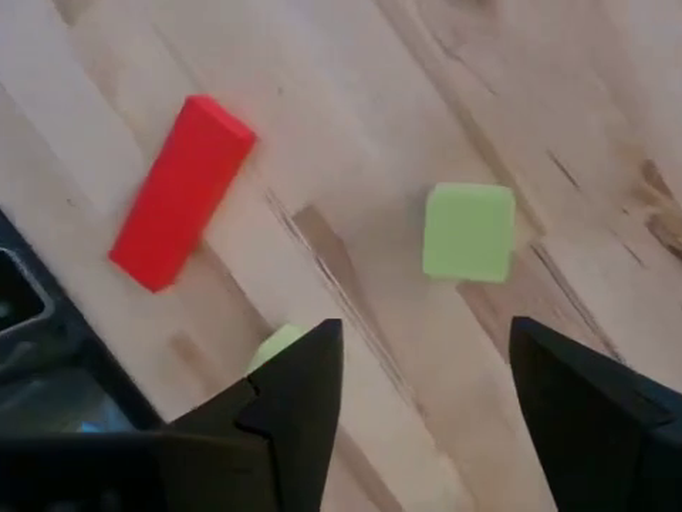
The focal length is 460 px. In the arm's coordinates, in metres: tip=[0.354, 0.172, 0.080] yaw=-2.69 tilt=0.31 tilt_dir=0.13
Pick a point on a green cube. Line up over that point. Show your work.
Green cube: at (469, 232)
Where the gripper would land: (465, 269)
Error right in the image ≈ 0.001 m
Error up in the image ≈ 0.014 m
Image right, in the arm's axes = (cos(yaw), sin(yaw)) = (cos(-2.69), sin(-2.69)) = (-0.900, -0.436)
Image up, in the arm's axes = (-sin(yaw), cos(yaw)) = (0.436, -0.900)
Move = error right × image right + error up × image up = 0.001 × (-0.900, -0.436) + 0.014 × (0.436, -0.900) = (0.005, -0.013) m
Goal = tip + move = (0.354, 0.172) + (0.005, -0.013) = (0.359, 0.159) m
Distance to move = √(0.005² + (-0.013)²) = 0.014 m
Lined up already (within 0.02 m)? 0.014 < 0.02, so yes
